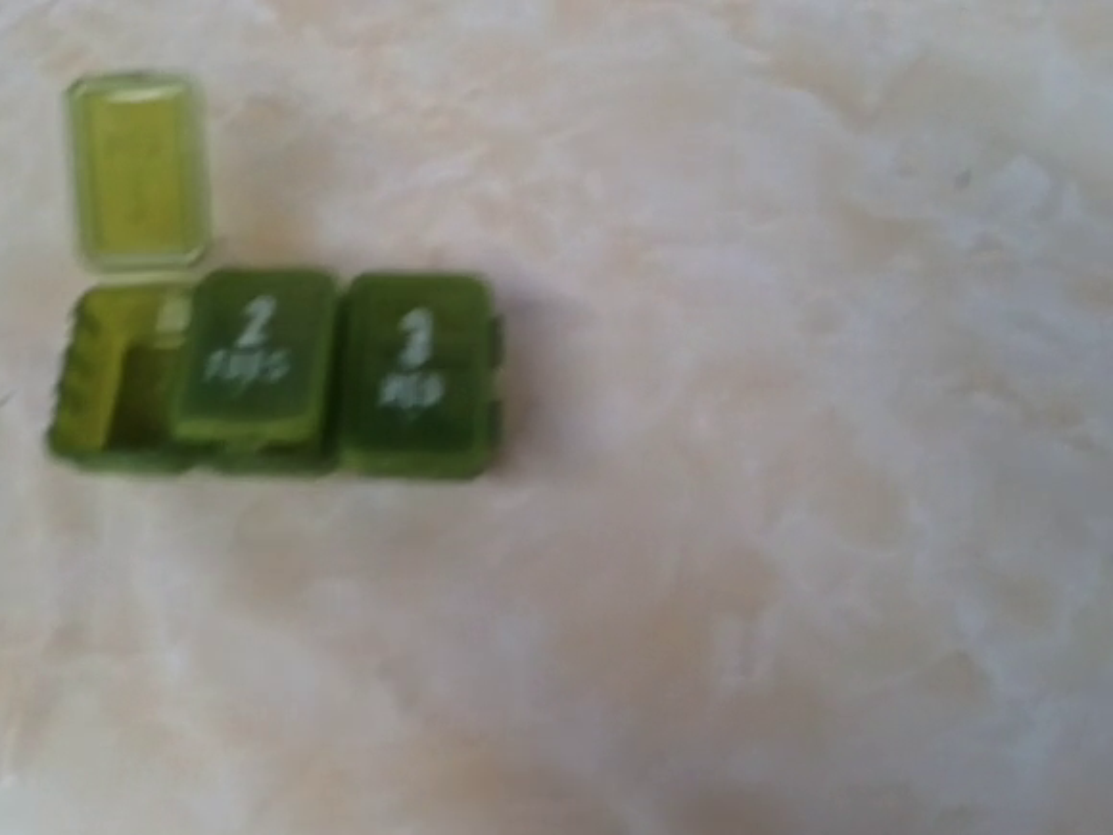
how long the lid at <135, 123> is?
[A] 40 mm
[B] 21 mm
[A] 40 mm

